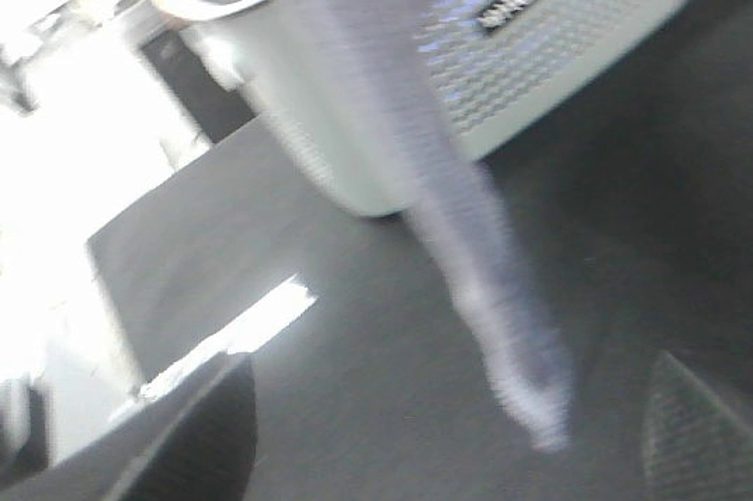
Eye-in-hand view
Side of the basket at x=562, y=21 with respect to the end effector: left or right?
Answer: right
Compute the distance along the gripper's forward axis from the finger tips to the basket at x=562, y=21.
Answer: roughly 15.2 in
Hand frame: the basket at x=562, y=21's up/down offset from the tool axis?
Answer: 1.1 in up
